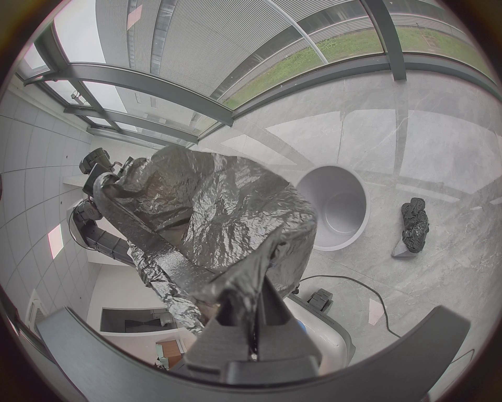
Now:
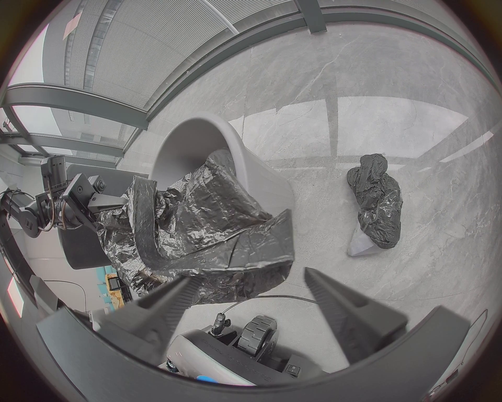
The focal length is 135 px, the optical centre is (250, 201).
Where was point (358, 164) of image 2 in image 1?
[409, 201]
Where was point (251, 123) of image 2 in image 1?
[345, 153]
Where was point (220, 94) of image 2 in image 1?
[318, 119]
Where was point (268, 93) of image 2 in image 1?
[359, 133]
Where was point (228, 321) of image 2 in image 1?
[297, 290]
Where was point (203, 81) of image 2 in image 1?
[298, 99]
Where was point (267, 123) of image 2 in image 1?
[357, 157]
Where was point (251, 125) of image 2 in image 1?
[345, 155]
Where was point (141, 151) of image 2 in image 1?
[223, 144]
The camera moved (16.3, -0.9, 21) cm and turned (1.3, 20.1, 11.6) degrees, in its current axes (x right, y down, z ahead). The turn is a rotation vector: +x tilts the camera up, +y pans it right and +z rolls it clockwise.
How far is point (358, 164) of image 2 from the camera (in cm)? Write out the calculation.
Match in image 1: (409, 201)
Lens distortion: too large to triangulate
Depth by eye ≈ 23.5 cm
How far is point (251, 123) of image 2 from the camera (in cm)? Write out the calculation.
Match in image 1: (345, 153)
Lens distortion: too large to triangulate
Depth by eye ≈ 38.5 cm
